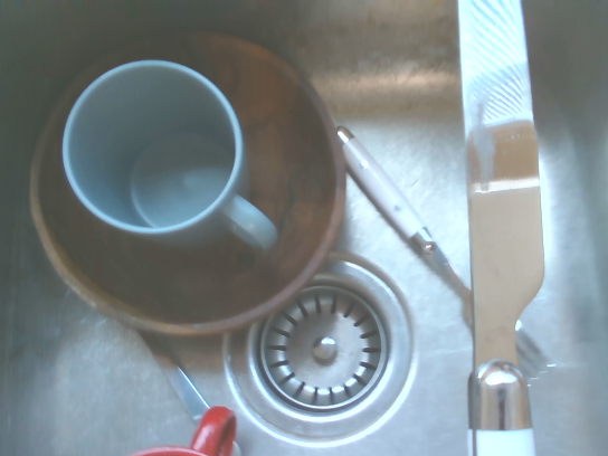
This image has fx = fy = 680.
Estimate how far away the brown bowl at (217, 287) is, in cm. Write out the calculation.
Actual size ≈ 16.8 cm
Edges: (34, 217), (341, 154)
Apparent size = √((341 − 34)² + (217 − 154)²) = 313 px
Depth = focal length × actual size ÷ apparent size = 680 × 16.8 ÷ 313 = 36.5 cm
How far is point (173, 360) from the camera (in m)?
0.406
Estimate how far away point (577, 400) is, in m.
0.407
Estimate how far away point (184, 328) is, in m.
0.359
